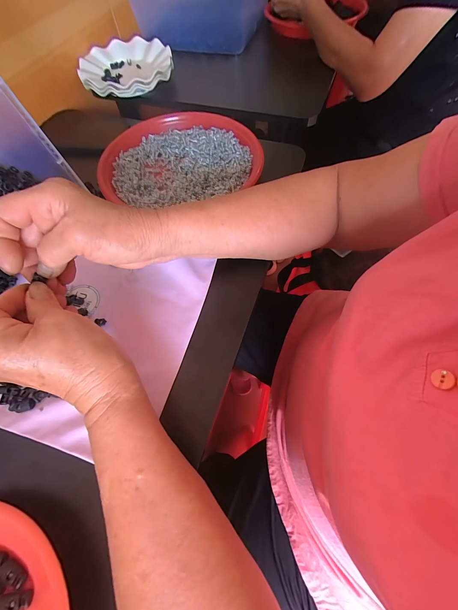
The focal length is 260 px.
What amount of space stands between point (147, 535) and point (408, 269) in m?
0.26

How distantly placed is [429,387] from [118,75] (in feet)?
2.36

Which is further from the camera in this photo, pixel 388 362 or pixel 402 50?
pixel 402 50

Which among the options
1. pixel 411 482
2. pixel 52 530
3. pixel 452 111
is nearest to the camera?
pixel 411 482

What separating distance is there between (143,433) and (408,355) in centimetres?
19.4

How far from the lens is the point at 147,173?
39.7 cm

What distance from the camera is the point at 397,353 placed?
0.18 meters

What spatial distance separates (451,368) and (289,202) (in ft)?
0.64

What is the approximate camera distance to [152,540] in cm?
15.4

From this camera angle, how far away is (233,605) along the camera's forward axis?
14.9 cm

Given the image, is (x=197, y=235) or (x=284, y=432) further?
(x=284, y=432)

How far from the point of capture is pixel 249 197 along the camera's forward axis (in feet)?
0.87

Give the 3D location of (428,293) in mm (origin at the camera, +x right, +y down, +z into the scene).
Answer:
(136, -8, 175)

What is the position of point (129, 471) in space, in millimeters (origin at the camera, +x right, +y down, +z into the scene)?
(-65, 108, 167)

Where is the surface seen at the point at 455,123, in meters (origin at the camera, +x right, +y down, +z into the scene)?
(0.173, -0.139, 0.196)

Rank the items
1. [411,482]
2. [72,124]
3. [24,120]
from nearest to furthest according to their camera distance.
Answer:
[411,482] → [24,120] → [72,124]

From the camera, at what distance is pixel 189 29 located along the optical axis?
0.58 m

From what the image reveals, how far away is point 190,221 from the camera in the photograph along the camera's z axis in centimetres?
23.8

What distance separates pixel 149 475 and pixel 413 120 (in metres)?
0.80

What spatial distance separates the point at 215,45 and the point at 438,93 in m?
0.49

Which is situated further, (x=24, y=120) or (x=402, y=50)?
(x=402, y=50)

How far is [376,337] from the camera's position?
19.8 cm

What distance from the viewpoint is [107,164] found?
0.35 metres
